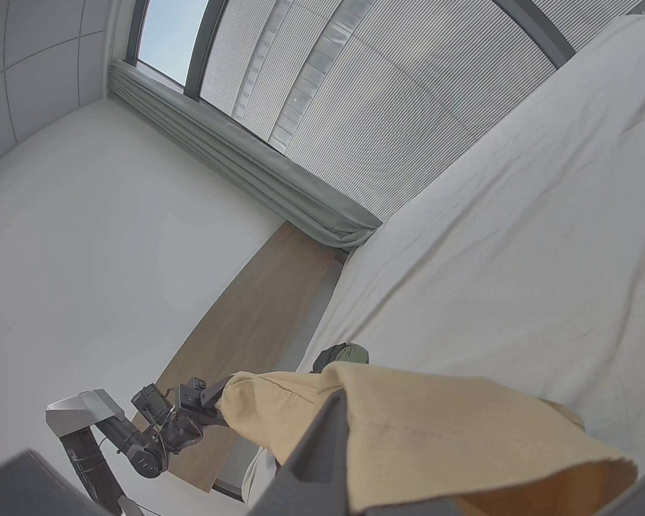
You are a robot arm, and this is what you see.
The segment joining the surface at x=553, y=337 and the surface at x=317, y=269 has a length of 125.0 cm.
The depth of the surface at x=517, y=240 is 34.6 cm.
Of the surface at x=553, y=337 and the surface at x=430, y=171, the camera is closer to the surface at x=553, y=337.
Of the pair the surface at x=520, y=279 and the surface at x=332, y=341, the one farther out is the surface at x=332, y=341.
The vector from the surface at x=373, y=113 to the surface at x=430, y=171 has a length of 43.0 cm.
